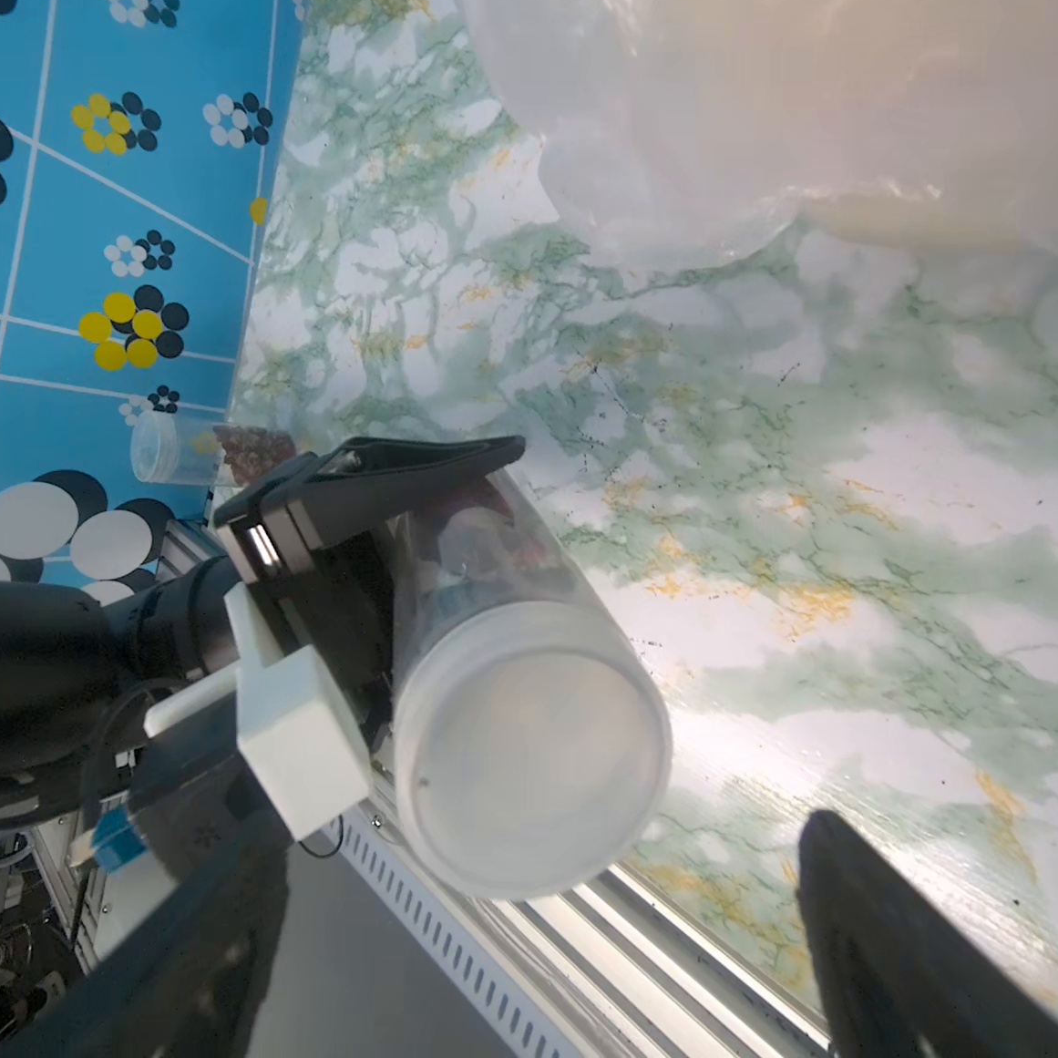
the lid at (x=530, y=713) range from camera: 0.109 m
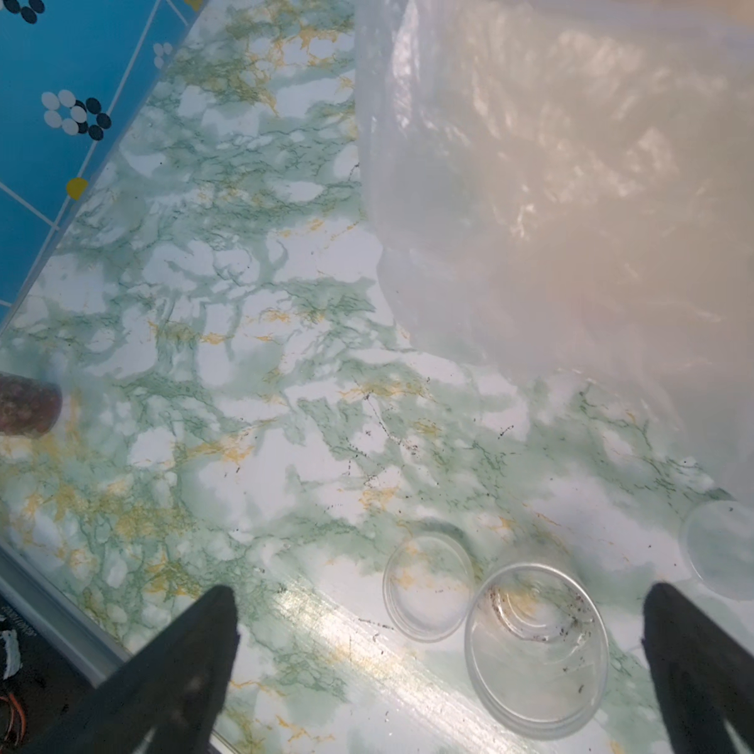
the lid at (x=428, y=572) range from camera: 0.310 m
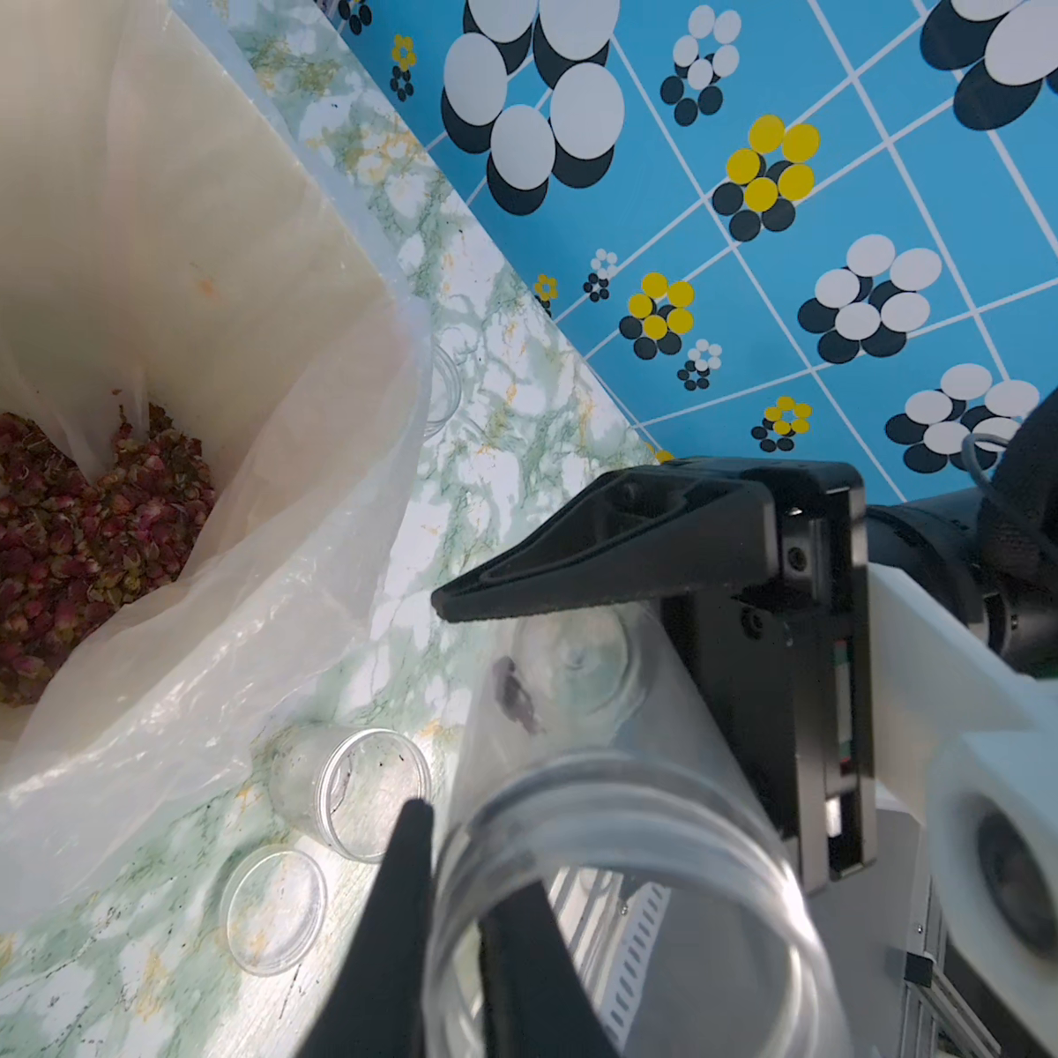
the small lid at (x=272, y=894) range from camera: 0.391 m
